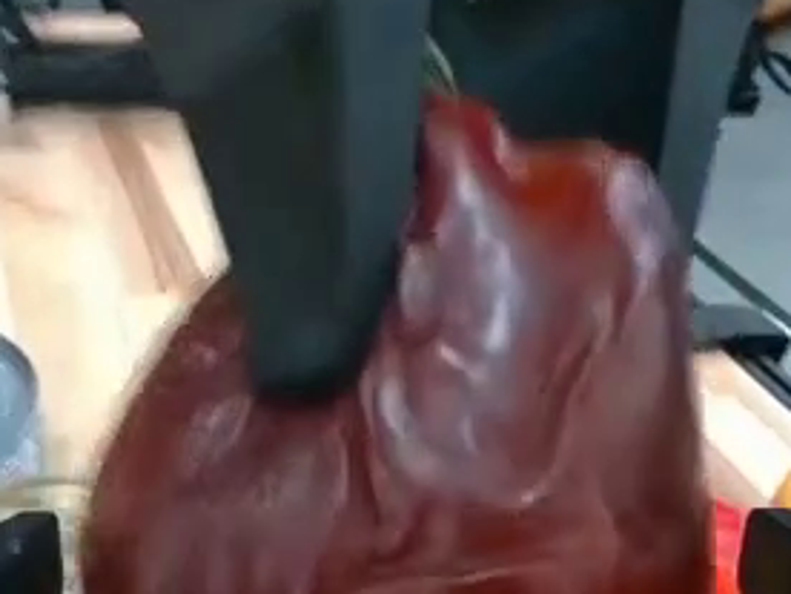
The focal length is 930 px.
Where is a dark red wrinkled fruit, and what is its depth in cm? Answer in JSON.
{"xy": [399, 563], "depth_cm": 7.8}
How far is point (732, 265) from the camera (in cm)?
247.9
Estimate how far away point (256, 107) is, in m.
0.087
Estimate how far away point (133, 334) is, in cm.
38.6
